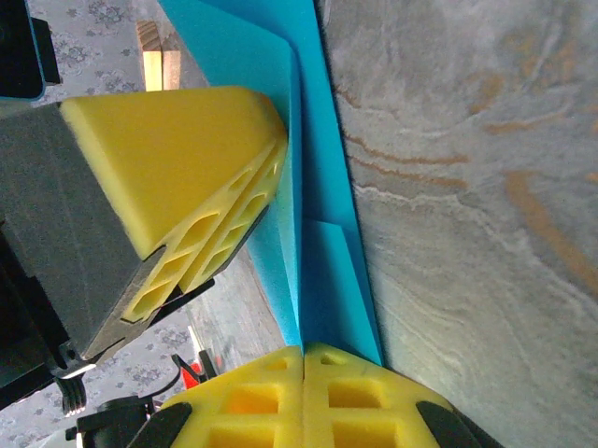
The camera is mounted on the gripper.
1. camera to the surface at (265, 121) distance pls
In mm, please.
Around 83 millimetres.
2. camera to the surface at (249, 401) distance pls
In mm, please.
Around 73 millimetres.
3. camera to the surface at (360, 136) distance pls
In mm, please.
Around 70 millimetres.
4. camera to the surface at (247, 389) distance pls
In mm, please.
Around 71 millimetres.
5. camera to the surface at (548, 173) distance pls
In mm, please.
Around 40 millimetres.
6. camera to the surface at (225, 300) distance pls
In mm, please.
Around 253 millimetres.
